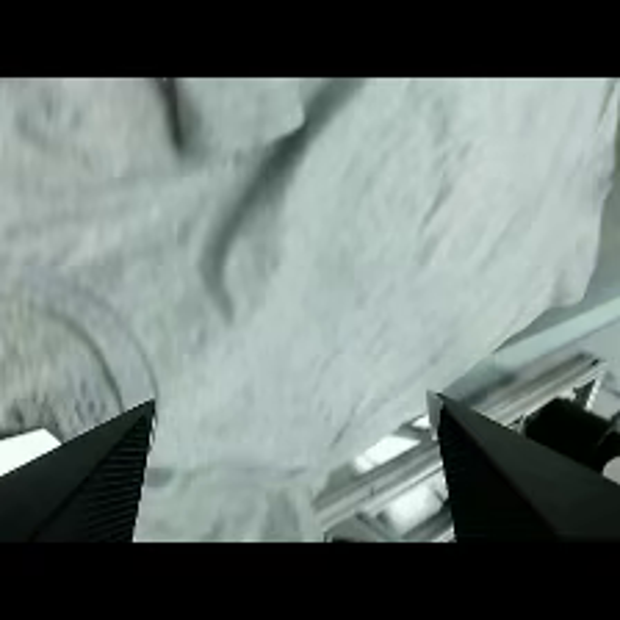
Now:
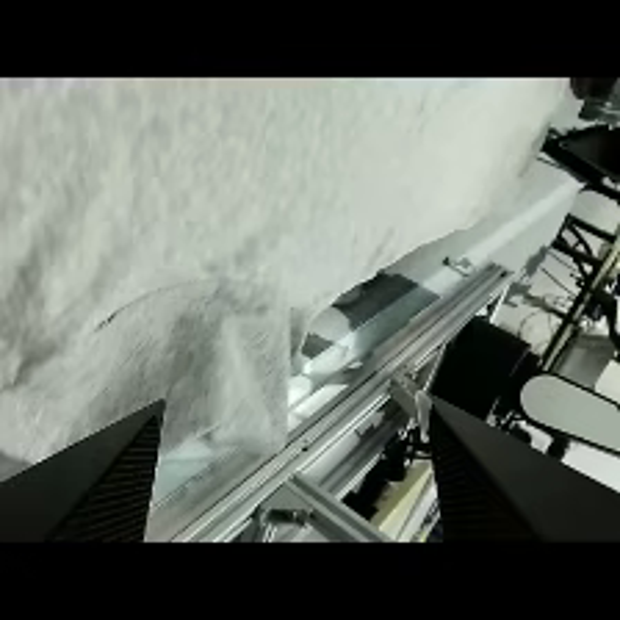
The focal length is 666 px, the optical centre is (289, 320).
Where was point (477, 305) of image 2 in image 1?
[561, 389]
